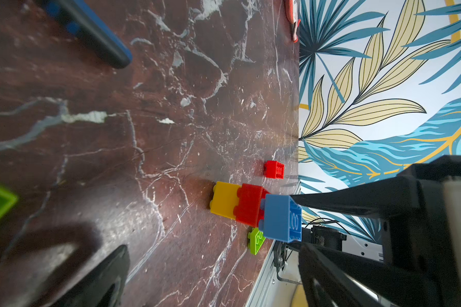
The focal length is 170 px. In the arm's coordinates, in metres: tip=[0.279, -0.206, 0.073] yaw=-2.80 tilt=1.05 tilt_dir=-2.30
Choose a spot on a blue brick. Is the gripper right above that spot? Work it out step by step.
Blue brick: pixel (281, 218)
Spot straight below the gripper: (148, 225)
Error right in the picture: about 0.058 m
Error up in the picture: about 0.003 m
Picture right, in the arm's axes = (cos(yaw), sin(yaw)) = (cos(-2.80), sin(-2.80)) = (-0.942, -0.335)
Picture up, in the arm's axes = (-sin(yaw), cos(yaw)) = (0.335, -0.942)
Move = error right * picture right + error up * picture up = 0.058 * (-0.942, -0.335) + 0.003 * (0.335, -0.942) = (-0.054, -0.022) m
Goal = tip + move = (0.279, -0.206) + (-0.054, -0.022) = (0.225, -0.228) m
Distance to move = sqrt((-0.054)^2 + (-0.022)^2) = 0.058 m
Lined up (within 0.02 m)? 0.058 >= 0.02, so no
